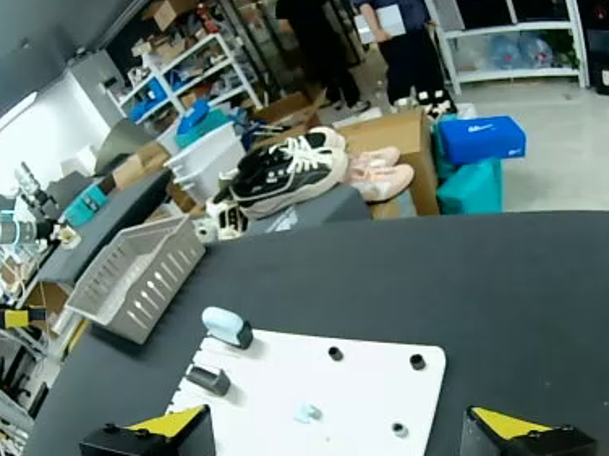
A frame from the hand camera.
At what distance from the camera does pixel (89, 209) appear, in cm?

191.2 cm

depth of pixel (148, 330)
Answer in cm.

51.2 cm

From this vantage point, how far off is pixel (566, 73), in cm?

197.7 cm

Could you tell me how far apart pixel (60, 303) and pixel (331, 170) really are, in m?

3.235 m

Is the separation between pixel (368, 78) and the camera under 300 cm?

no

